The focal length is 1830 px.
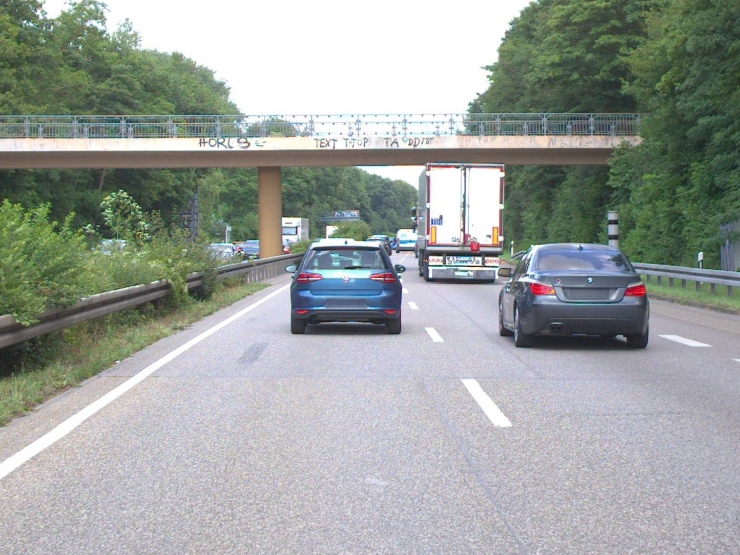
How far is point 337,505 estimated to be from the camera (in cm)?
1057

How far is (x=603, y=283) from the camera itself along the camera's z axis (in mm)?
23606

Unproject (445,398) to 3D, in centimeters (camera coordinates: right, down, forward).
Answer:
(72, 115, 1751)

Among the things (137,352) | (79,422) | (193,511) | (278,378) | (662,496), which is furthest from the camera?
(137,352)

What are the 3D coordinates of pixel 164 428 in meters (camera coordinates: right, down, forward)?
(-1.64, 1.19, 14.52)

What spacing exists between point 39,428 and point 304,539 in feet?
18.5

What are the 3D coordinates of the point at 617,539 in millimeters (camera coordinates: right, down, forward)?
(1269, 1339, 9414)

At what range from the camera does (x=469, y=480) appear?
38.2ft

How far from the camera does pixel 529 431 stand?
1452 centimetres

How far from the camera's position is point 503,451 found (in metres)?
13.2

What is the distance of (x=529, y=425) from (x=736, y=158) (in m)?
40.4

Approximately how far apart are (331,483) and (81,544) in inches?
105

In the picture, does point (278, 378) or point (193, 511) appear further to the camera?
point (278, 378)

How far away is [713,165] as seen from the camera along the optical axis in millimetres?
58764

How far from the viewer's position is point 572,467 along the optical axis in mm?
12434

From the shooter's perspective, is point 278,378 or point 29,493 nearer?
point 29,493

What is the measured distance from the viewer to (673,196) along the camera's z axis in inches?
2591

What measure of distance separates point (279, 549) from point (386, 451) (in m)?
4.22

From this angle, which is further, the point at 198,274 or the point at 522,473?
the point at 198,274

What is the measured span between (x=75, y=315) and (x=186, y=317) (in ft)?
36.5

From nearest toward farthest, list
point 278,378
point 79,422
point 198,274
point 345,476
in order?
point 345,476 < point 79,422 < point 278,378 < point 198,274

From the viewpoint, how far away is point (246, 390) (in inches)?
714

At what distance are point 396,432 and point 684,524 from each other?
4808 millimetres
